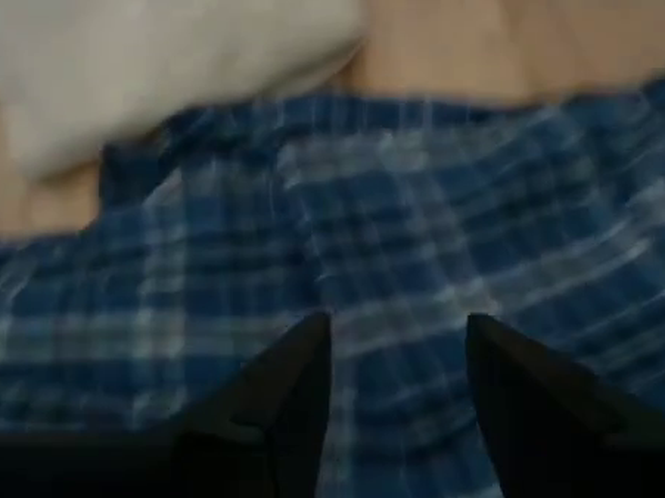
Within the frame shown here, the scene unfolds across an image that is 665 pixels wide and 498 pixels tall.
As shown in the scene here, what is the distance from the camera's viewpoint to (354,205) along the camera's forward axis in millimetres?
307

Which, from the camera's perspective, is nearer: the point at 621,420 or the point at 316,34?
the point at 621,420

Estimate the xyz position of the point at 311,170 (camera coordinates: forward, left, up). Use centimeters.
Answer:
(32.8, 1.4, 5.4)

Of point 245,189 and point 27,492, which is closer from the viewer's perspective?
point 27,492

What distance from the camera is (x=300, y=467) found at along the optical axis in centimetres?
7.5

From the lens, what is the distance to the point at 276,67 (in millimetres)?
353

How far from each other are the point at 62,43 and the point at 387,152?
270 millimetres

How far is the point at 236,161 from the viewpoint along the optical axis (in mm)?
347

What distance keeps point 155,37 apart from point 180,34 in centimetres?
2.0

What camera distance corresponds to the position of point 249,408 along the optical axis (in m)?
0.07

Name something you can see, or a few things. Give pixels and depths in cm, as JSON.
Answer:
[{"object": "plaid cloth", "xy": [478, 220], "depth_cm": 28.9}]

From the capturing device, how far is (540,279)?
0.861 ft

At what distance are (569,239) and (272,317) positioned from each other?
7.18 inches

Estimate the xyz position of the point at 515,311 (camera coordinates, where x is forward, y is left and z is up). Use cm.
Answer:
(25.6, -10.0, -3.4)

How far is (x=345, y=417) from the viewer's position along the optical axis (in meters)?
0.24

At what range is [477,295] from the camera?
0.871ft

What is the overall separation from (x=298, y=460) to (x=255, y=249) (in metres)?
0.24

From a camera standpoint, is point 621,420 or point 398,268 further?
point 398,268
